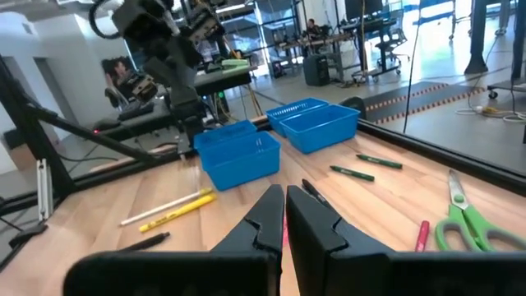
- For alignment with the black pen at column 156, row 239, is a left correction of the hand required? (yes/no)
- yes
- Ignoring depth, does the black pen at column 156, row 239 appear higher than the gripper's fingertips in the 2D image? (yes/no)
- No.
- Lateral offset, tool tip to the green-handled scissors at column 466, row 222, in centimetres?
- Estimate: 22.3 cm right.
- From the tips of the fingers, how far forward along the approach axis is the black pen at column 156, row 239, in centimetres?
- 23.4 cm forward.
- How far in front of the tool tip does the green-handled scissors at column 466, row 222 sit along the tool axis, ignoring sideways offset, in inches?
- Estimated 6.2 in.
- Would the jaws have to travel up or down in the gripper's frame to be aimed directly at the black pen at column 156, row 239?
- Move down.
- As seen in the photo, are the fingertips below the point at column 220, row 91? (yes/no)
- Yes.
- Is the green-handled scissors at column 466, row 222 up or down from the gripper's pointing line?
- It's down.
